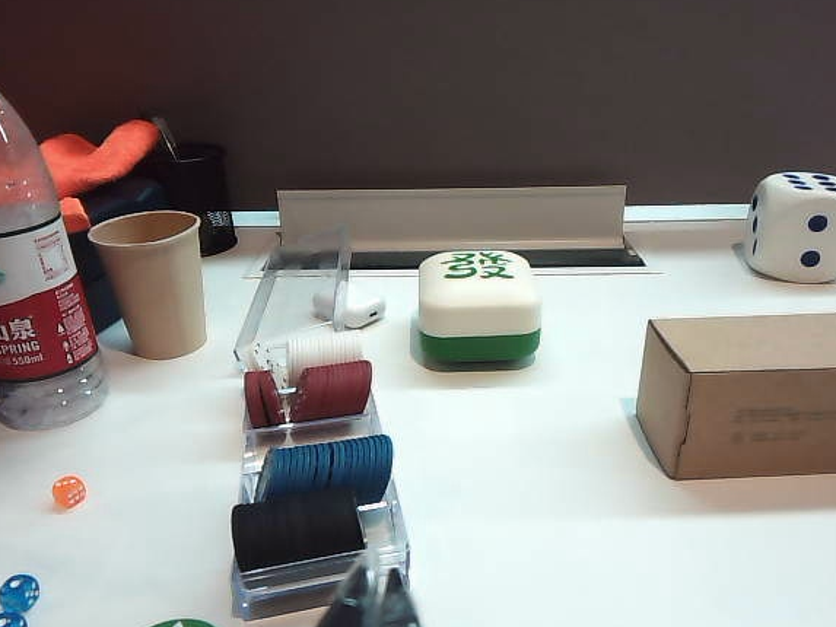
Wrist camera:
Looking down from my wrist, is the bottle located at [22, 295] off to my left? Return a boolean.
True
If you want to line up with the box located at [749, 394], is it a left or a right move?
Right
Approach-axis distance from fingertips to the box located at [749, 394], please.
21.8 centimeters
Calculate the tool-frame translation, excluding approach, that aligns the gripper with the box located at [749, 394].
Right 16.6 centimeters, down 11.4 centimeters
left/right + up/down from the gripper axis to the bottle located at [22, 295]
Left 22.8 centimeters, down 8.6 centimeters
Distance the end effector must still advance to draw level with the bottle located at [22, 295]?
27.1 centimeters
